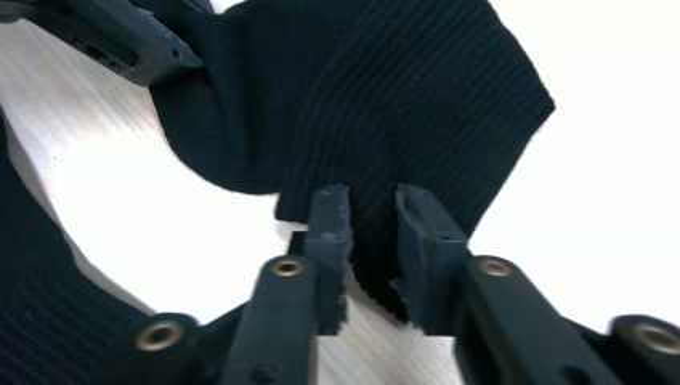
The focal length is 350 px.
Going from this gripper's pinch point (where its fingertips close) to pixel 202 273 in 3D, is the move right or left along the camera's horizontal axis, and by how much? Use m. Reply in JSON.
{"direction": "left", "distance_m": 0.052}

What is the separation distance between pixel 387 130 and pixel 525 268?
6.4cm

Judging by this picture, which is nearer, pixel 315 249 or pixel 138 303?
pixel 315 249

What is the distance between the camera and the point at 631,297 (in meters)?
0.112

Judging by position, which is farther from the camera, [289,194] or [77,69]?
[77,69]

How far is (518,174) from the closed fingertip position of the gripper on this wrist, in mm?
53

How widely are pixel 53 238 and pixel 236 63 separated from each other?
3.16 inches

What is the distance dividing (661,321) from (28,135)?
181 mm

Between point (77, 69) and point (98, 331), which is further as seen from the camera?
point (77, 69)

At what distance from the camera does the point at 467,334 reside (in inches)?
2.64

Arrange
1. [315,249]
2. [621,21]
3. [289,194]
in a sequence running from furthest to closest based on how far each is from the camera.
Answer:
[621,21] → [289,194] → [315,249]

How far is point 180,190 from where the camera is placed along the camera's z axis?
4.64 inches

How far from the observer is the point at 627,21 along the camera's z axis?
145 mm

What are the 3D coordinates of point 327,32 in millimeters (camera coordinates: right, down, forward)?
(-4, -52, 113)

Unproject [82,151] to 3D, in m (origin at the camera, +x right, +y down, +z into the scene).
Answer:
(-0.090, -0.014, 0.121)

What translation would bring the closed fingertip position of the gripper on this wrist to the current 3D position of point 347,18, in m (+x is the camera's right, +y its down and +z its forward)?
(-0.006, -0.063, 0.001)

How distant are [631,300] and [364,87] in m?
0.109

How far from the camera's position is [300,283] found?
0.064 metres

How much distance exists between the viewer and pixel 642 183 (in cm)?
12.4

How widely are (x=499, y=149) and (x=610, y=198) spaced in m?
0.053

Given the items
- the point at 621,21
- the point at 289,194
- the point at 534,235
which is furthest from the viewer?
the point at 621,21

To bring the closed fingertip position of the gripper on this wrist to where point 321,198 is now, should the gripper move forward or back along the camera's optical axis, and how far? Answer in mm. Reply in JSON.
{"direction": "back", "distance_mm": 22}

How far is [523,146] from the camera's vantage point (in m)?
0.110

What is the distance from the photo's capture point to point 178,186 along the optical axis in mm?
118

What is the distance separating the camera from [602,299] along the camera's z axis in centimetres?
11.2

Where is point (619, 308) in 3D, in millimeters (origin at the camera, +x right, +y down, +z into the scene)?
(90, 37, 111)

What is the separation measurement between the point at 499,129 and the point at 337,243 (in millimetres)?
67
